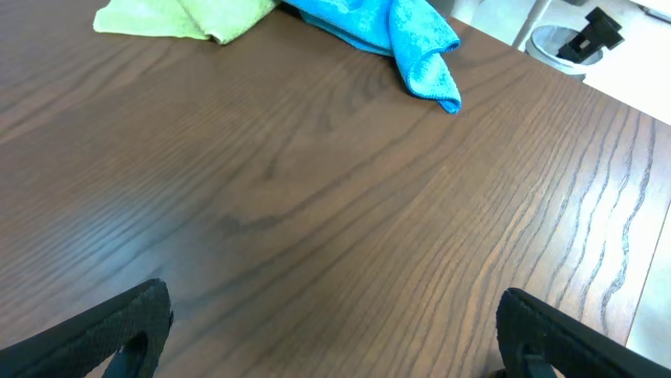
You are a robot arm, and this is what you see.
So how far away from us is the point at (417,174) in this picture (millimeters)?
296 millimeters, roughly.
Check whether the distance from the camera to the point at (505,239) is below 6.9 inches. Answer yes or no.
No.
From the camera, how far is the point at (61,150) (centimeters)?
It's roughly 27.6 centimeters from the lens.
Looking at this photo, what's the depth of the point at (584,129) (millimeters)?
Maybe 352 millimeters.
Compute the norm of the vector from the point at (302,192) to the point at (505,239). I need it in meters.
~0.165 meters
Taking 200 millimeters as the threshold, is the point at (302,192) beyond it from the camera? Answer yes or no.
Yes.
